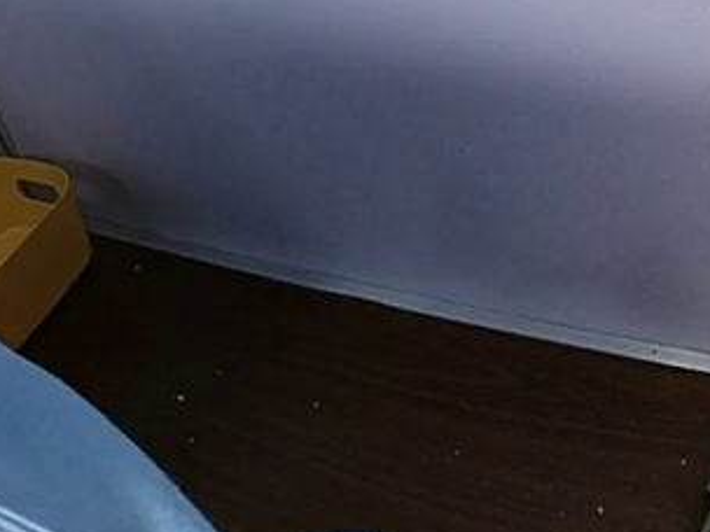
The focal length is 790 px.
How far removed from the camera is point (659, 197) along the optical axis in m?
0.629

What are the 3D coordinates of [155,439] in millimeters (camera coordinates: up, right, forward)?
(-170, -189, 737)

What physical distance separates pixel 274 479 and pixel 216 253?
0.330 meters

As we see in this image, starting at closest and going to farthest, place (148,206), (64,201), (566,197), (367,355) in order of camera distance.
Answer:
1. (566,197)
2. (367,355)
3. (64,201)
4. (148,206)

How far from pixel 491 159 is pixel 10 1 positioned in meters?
0.552

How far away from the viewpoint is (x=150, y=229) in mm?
986

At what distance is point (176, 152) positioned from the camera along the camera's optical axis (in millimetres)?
853

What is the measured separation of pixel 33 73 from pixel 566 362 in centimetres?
67.3

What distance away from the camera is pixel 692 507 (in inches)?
23.73

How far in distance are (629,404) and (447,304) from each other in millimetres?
219

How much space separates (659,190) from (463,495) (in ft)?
0.985

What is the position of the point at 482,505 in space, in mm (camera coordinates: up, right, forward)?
(-201, 109, 643)

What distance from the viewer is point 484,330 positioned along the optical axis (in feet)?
2.546

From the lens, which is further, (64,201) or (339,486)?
(64,201)

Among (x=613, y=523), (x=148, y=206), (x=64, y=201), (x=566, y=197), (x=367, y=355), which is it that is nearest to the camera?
(x=613, y=523)

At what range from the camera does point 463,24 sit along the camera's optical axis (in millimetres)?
593

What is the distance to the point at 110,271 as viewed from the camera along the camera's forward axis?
92.2 centimetres

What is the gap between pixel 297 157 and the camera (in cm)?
77.9

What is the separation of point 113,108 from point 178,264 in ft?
0.647

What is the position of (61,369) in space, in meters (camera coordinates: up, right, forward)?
(-0.118, -0.315, 0.818)

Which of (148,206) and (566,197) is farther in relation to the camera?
(148,206)

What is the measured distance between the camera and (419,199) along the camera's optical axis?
74.8cm

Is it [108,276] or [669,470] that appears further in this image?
[108,276]
